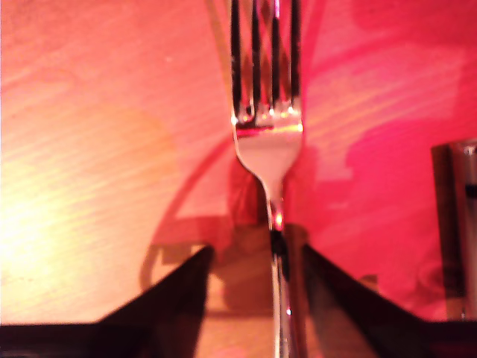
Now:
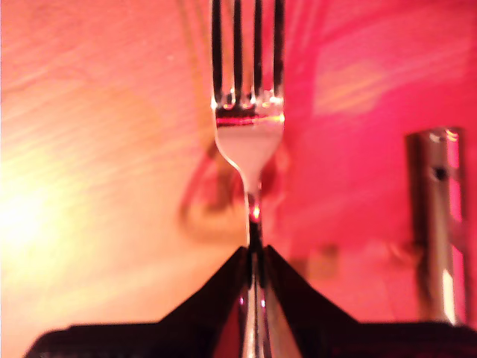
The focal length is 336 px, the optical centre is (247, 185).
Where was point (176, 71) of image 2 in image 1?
[175, 74]
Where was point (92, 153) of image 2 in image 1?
[78, 165]
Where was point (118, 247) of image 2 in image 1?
[105, 273]
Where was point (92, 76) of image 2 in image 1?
[81, 78]
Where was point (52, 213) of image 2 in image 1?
[31, 234]
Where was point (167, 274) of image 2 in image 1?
hidden
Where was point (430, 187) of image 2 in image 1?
[463, 205]
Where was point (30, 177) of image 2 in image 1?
[7, 193]
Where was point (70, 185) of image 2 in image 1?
[52, 201]
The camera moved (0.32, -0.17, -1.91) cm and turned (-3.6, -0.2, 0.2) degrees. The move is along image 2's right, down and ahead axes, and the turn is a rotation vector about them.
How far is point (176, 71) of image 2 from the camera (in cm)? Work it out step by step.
Same point in image 1: (175, 74)
Lens distortion: small
With the camera's turn undone = (175, 74) rotated by (3.6, 0.2, -0.2) degrees = (174, 50)
Parallax in y = 50 - 71 = -21 px
Pixels from centre = 50 - 185 = -135 px
Depth = (focal length · move down - pixels from centre · move ahead) / parallax = (336 · (-0.17) - (-135) · (-1.91)) / (-21) = (-57.12 - 257.85) / (-21) = -314.97 / (-21) = 15.0 cm
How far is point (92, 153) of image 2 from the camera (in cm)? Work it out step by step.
Same point in image 1: (78, 165)
Lens distortion: small
With the camera's turn undone = (78, 165) rotated by (3.6, 0.2, -0.2) degrees = (78, 144)
Parallax in x = 78 - 92 = -14 px
Pixels from centre = 78 - 247 = -169 px
Depth = (focal length · move right - pixels from centre · move ahead) / parallax = (336 · 0.32 - (-169) · (-1.91)) / (-14) = (107.52 - 322.79) / (-14) = -215.27 / (-14) = 15.4 cm
